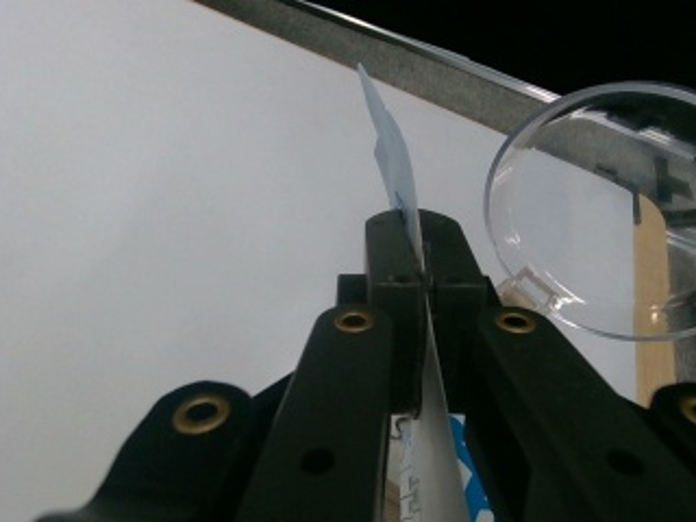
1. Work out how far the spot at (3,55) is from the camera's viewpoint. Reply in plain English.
Looking through the camera, the spot at (3,55) is about 29.9 centimeters away.
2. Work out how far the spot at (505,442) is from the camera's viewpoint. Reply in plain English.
Looking through the camera, the spot at (505,442) is about 6.5 centimeters away.
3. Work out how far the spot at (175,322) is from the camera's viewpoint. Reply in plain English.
Looking through the camera, the spot at (175,322) is about 24.0 centimeters away.
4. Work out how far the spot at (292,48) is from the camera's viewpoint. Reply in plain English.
Looking through the camera, the spot at (292,48) is about 35.9 centimeters away.
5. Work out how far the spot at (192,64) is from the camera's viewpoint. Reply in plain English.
Looking through the camera, the spot at (192,64) is about 32.9 centimeters away.
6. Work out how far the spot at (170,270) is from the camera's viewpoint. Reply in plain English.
Looking through the camera, the spot at (170,270) is about 25.3 centimeters away.
